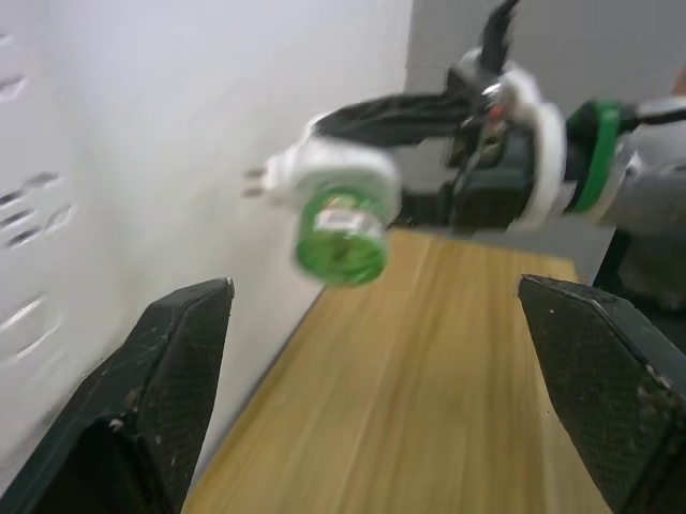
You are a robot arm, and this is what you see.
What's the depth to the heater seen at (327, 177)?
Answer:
About 18.3 centimeters
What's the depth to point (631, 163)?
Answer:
About 22.3 centimeters
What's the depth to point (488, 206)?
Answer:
About 21.1 centimeters
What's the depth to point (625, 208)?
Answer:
About 23.6 centimeters
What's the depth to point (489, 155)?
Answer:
About 20.3 centimeters
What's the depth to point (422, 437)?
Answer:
About 38.3 centimeters
